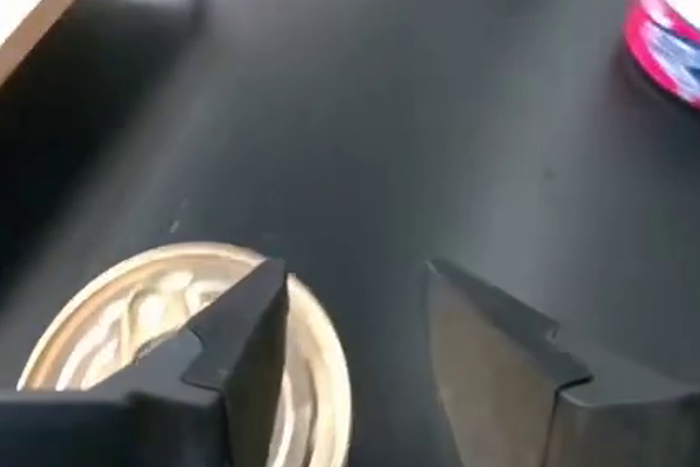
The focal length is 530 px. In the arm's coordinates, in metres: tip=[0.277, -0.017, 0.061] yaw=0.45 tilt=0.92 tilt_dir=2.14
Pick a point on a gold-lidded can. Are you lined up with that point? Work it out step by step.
Gold-lidded can: at (124, 313)
Where the gripper would land if lowered vertically: (378, 371)
Gap right in the picture ≈ -0.064 m
Gap up in the picture ≈ 0.005 m
Picture right, in the arm's axes = (cos(yaw), sin(yaw)) = (cos(0.45), sin(0.45)) = (0.900, 0.435)
Picture up, in the arm's axes = (-sin(yaw), cos(yaw)) = (-0.435, 0.900)
Move = gap right × picture right + gap up × picture up = -0.064 × (0.900, 0.435) + 0.005 × (-0.435, 0.900) = (-0.060, -0.023) m
New position = tip + move = (0.277, -0.017) + (-0.060, -0.023) = (0.217, -0.040) m
Distance to move = √((-0.060)² + (-0.023)²) = 0.064 m
Lined up (within 0.02 m)? 0.064 ≥ 0.02, so no
